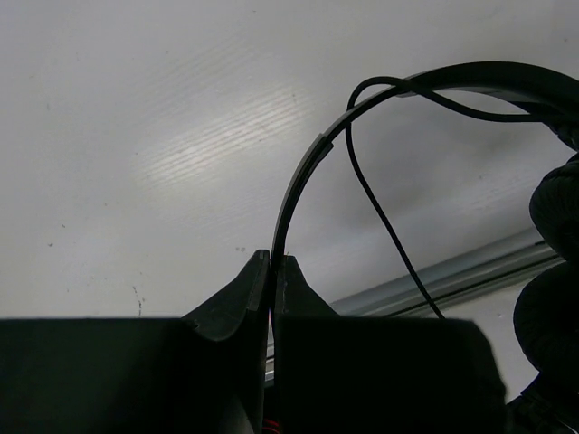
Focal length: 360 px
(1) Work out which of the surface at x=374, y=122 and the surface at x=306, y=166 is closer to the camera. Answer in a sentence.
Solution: The surface at x=306, y=166 is the nearer one.
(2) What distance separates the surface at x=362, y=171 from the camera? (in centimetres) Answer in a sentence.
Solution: The camera is 30.4cm from the surface at x=362, y=171.
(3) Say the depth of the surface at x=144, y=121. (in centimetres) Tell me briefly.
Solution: About 30.6cm from the camera.
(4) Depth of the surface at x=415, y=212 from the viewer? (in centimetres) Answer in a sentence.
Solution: I'd estimate 31.1cm.
